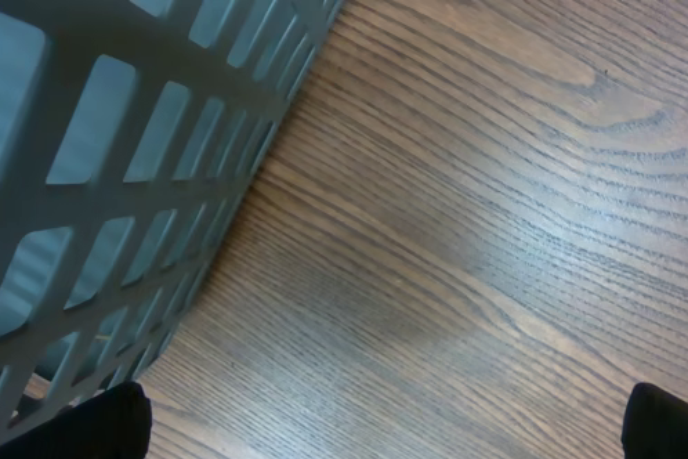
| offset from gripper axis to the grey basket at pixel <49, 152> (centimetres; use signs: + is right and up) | -5.8, 5.3 |
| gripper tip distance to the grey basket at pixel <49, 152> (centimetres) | 7.9 |
